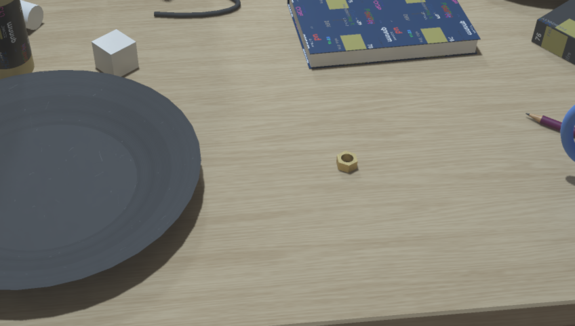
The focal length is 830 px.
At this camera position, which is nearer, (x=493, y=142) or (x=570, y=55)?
(x=493, y=142)

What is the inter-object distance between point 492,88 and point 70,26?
42.1cm

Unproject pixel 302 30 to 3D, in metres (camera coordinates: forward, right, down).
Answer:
(0.816, 0.014, -0.129)

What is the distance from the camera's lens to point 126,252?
597mm

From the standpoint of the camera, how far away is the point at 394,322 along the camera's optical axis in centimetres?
59.4

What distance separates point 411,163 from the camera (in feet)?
2.321

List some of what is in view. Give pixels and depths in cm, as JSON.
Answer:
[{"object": "nut", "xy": [348, 158], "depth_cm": 70.5}, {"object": "block", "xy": [115, 53], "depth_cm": 76.4}]

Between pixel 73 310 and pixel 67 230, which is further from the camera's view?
pixel 67 230

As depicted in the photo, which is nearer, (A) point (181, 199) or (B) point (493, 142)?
(A) point (181, 199)

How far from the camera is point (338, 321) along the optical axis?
58.7 centimetres

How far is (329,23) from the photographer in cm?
82.7

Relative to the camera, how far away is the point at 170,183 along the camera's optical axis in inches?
26.03

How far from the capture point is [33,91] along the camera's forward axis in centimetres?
73.8

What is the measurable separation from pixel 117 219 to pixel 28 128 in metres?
0.140

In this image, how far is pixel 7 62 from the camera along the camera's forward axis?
2.489ft

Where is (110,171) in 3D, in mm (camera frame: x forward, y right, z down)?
(685, -145, 7)

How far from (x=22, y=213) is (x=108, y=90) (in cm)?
14.6

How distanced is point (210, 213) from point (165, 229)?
54 mm
